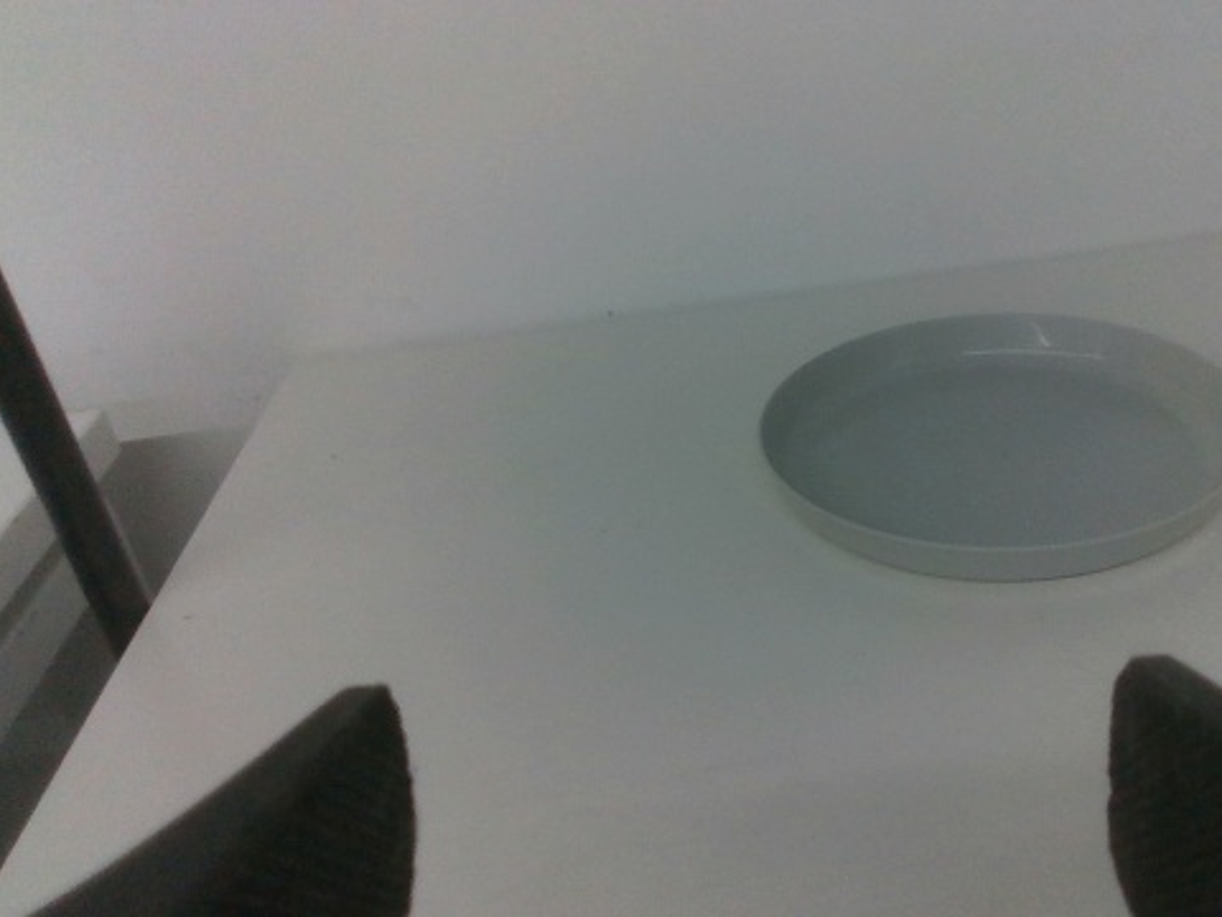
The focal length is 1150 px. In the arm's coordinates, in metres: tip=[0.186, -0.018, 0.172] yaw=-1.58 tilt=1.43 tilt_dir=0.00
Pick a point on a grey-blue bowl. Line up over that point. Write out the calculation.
Grey-blue bowl: at (1009, 439)
Spot straight below the gripper: below the picture
Offset right in the picture ~ 0.102 m
Offset up in the picture ~ 0.332 m
Picture right, in the arm's axes = (cos(yaw), sin(yaw)) = (cos(-1.58), sin(-1.58)) = (-0.009, -1.000)
Picture up, in the arm's axes = (-sin(yaw), cos(yaw)) = (1.000, -0.009)
Move = offset right * picture right + offset up * picture up = 0.102 * (-0.009, -1.000) + 0.332 * (1.000, -0.009) = (0.331, -0.105) m
Target = tip + move = (0.186, -0.018) + (0.331, -0.105) = (0.517, -0.123) m
Distance to move = sqrt(0.331**2 + (-0.105)**2) = 0.347 m
Lined up before moving (within 0.02 m)? 0.347 >= 0.02, so no
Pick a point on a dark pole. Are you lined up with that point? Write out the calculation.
Dark pole: at (24, 383)
Spot straight below the gripper: below the picture
Offset right in the picture ~ -0.246 m
Offset up in the picture ~ 0.268 m
Picture right, in the arm's axes = (cos(yaw), sin(yaw)) = (cos(-1.58), sin(-1.58)) = (-0.009, -1.000)
Picture up, in the arm's axes = (-sin(yaw), cos(yaw)) = (1.000, -0.009)
Move = offset right * picture right + offset up * picture up = -0.246 * (-0.009, -1.000) + 0.268 * (1.000, -0.009) = (0.270, 0.244) m
Target = tip + move = (0.186, -0.018) + (0.270, 0.244) = (0.456, 0.226) m
Distance to move = sqrt(0.270**2 + 0.244**2) = 0.364 m
Lined up (within 0.02 m)? 0.364 >= 0.02, so no
